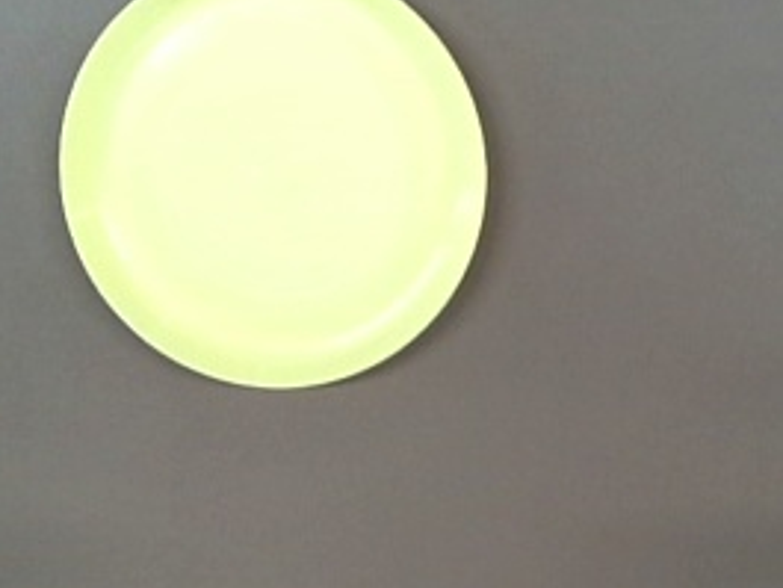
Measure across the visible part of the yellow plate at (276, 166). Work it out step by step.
Real span ≈ 18.5 cm
Edges: (60, 169), (486, 169)
Span in pixels = 486 − 60 = 426 px
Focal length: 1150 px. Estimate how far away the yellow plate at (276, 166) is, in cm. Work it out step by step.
Distance from the camera = focal length × real span ÷ span in pixels = 1150 × 18.5 ÷ 426 = 49.9 cm
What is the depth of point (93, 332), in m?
0.526
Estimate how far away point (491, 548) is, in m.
0.542
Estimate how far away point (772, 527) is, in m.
0.533
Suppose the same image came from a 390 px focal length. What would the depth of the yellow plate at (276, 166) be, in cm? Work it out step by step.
Distance from the camera = focal length × real span ÷ span in pixels = 390 × 18.5 ÷ 426 = 16.9 cm
